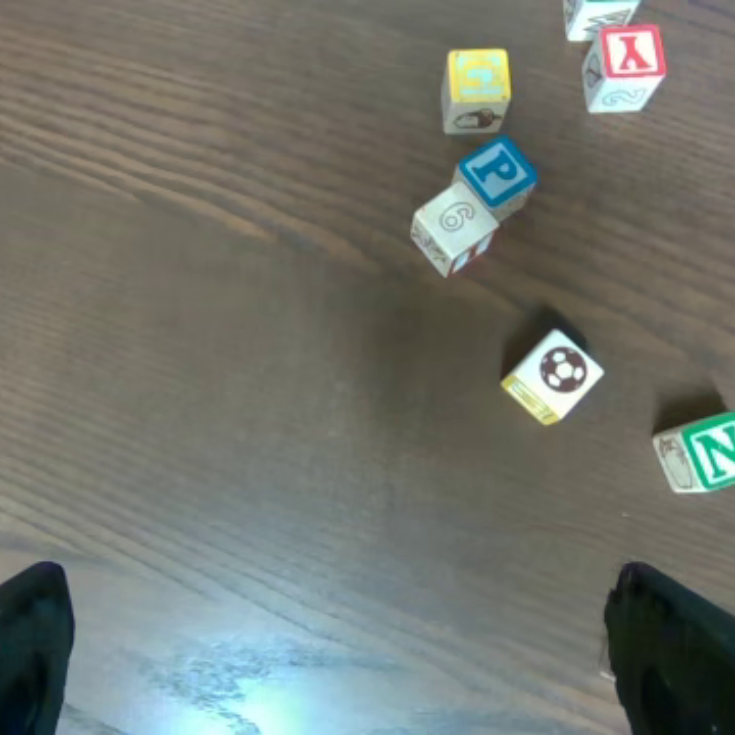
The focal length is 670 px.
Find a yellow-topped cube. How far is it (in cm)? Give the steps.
Pixel: (476, 84)
Edge pixels: (477, 50), (477, 131)
Apparent size = 131 - 50 = 81 px
True size ≈ 4.0 cm
Distance = focal length × true size / apparent size = 670 × 4.0 / 81 = 33.1 cm
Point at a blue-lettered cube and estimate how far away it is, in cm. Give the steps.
Pixel: (495, 172)
Edge pixels: (475, 153), (524, 202)
Apparent size = √((524 - 475)² + (202 - 153)²) = 69 px
True size ≈ 3.4 cm
Distance = focal length × true size / apparent size = 670 × 3.4 / 69 = 33.0 cm
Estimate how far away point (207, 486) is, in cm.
32.8
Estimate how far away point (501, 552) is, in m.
0.317
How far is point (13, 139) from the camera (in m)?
0.374
